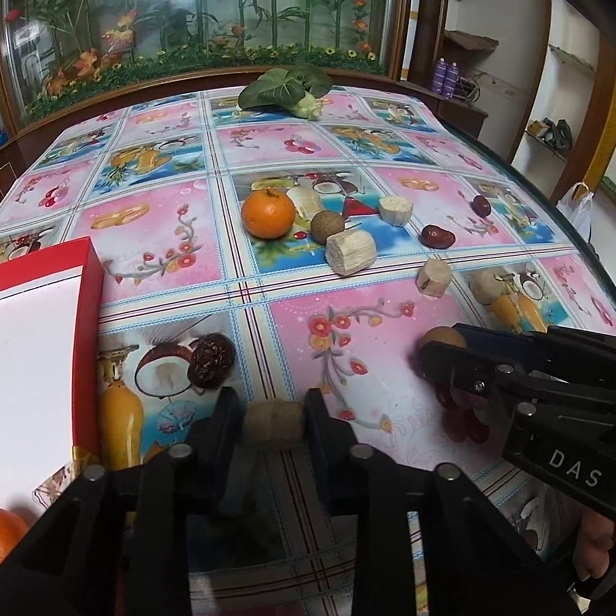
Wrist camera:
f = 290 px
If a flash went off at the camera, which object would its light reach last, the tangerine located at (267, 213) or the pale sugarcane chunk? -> the tangerine
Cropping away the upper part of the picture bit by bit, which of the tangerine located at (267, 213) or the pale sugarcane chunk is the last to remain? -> the pale sugarcane chunk
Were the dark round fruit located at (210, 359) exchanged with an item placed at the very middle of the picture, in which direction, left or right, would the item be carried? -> left
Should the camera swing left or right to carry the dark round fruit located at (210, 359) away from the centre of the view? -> right
